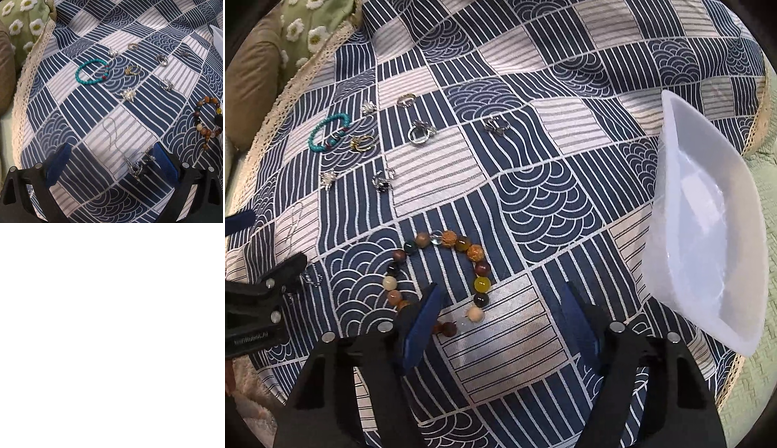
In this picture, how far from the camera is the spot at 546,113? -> I'd say 19.2 centimetres.
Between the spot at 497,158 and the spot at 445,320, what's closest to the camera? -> It's the spot at 445,320.
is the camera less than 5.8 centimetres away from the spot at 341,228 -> No
